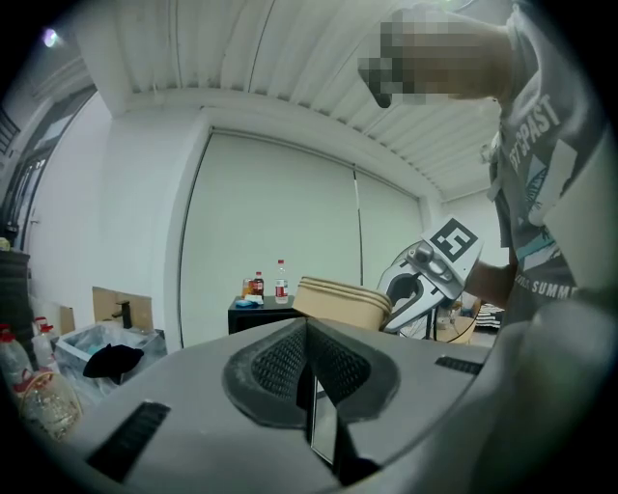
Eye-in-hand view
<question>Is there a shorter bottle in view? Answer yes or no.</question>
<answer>Yes.</answer>
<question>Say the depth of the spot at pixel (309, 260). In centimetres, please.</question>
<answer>About 135.6 centimeters.</answer>
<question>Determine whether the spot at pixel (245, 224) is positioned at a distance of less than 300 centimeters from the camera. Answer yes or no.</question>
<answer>Yes.</answer>
